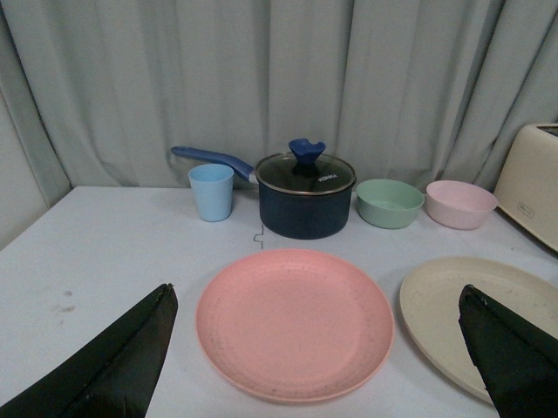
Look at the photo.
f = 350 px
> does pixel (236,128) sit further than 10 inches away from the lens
yes
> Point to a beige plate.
(438,308)
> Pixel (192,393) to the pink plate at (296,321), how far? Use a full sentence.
The real-world distance between pixel (192,393) and the pink plate at (296,321) is approximately 5.6 inches.
